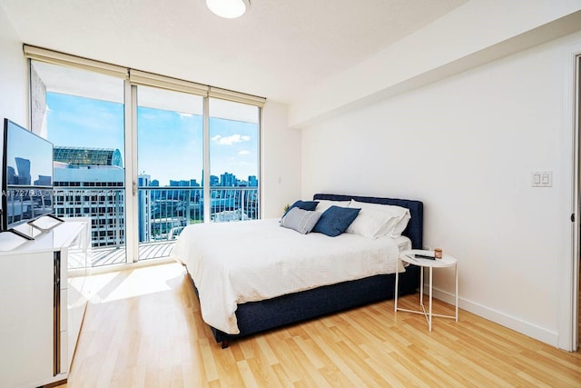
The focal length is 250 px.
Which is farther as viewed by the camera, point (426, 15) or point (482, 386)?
point (426, 15)

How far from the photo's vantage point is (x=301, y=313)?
2002 mm

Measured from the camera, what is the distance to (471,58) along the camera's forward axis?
2031 mm

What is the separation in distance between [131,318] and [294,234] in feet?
5.31

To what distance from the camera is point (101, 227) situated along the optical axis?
3635mm

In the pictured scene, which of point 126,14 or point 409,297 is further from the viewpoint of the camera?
point 409,297

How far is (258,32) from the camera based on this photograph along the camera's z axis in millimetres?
2357

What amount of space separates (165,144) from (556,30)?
429 cm

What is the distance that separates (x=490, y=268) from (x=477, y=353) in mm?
777

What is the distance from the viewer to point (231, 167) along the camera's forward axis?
4387mm

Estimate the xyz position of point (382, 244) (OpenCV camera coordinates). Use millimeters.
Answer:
(884, 487, 2387)

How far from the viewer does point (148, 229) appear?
13.1 feet

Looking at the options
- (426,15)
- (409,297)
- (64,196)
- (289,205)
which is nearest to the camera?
(426,15)

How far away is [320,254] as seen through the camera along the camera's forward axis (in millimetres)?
2061

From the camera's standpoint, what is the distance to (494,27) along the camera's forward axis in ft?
5.94

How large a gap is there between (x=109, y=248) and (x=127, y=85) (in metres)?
2.34

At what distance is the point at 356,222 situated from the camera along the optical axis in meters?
2.69

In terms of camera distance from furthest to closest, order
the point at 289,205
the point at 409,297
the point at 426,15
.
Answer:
the point at 289,205
the point at 409,297
the point at 426,15

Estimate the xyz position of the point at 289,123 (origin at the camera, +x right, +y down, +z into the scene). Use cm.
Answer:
(-2, -130, 457)

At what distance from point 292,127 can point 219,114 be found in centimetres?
132

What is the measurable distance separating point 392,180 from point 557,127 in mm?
1431

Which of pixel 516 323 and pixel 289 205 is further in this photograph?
pixel 289 205

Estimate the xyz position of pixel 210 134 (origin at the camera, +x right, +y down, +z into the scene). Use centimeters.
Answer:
(-129, -94, 398)
